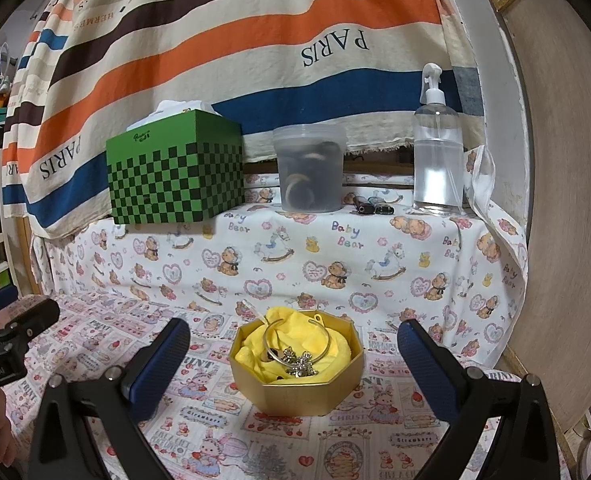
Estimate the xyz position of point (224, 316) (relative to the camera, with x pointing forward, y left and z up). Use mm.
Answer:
(317, 98, -104)

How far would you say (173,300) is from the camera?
33.7 cm

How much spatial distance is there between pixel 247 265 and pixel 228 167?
13.8 centimetres

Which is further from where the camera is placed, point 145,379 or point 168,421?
point 168,421

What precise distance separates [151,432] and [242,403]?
0.088 meters

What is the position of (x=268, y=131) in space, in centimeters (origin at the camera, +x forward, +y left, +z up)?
(34.4, 4.1, 16.5)

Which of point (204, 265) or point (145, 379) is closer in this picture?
point (145, 379)

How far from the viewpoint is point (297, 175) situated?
279 millimetres

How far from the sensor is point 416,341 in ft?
0.270

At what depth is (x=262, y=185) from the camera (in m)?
0.379

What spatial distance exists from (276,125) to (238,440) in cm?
38.3

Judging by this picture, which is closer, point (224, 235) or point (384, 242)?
point (384, 242)

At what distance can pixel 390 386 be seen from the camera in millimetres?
187

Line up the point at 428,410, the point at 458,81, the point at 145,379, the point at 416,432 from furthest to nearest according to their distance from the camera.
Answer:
the point at 458,81 → the point at 428,410 → the point at 416,432 → the point at 145,379

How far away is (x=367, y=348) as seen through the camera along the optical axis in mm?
246

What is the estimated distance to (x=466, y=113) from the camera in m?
0.225

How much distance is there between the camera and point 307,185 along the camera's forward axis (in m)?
0.279

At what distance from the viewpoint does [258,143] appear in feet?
1.157

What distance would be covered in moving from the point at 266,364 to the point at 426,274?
20.2cm

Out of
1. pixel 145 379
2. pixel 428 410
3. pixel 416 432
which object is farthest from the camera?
pixel 428 410

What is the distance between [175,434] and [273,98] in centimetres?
41.7

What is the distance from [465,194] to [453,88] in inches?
5.73

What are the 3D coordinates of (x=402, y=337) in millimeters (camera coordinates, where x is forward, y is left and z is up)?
(95, -47, -43)
